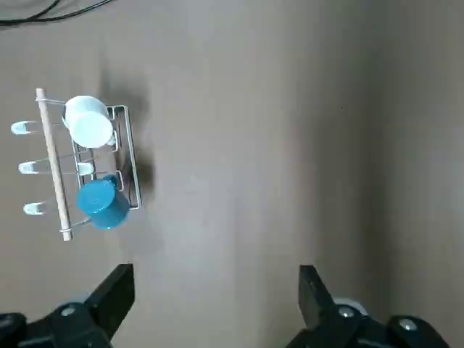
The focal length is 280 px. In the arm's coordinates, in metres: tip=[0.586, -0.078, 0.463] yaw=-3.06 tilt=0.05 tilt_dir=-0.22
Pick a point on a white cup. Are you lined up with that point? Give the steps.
White cup: pixel (88, 122)
Going straight down, the gripper lands at: (242, 177)
Error right in the image ~ -0.245 m
Error up in the image ~ 0.107 m
Image right, in the arm's axes = (cos(yaw), sin(yaw)) = (cos(-3.06), sin(-3.06)) = (-0.997, -0.082)
Image up, in the arm's axes = (-sin(yaw), cos(yaw)) = (0.082, -0.997)
Move = error right * image right + error up * image up = -0.245 * (-0.997, -0.082) + 0.107 * (0.082, -0.997) = (0.253, -0.087) m
Goal = tip + move = (0.586, -0.078) + (0.253, -0.087) = (0.839, -0.165) m
Distance to move = sqrt(0.253**2 + (-0.087)**2) = 0.268 m
Lined up (within 0.02 m)? 0.268 >= 0.02, so no
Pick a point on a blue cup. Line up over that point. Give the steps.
Blue cup: pixel (105, 204)
Going straight down, the gripper lands at: (242, 177)
Error right in the image ~ -0.229 m
Error up in the image ~ -0.028 m
Image right, in the arm's axes = (cos(yaw), sin(yaw)) = (cos(-3.06), sin(-3.06)) = (-0.997, -0.082)
Image up, in the arm's axes = (-sin(yaw), cos(yaw)) = (0.082, -0.997)
Move = error right * image right + error up * image up = -0.229 * (-0.997, -0.082) + (-0.028) * (0.082, -0.997) = (0.226, 0.047) m
Goal = tip + move = (0.586, -0.078) + (0.226, 0.047) = (0.812, -0.031) m
Distance to move = sqrt(0.226**2 + 0.047**2) = 0.231 m
Lined up already (within 0.02 m)? 0.231 >= 0.02, so no
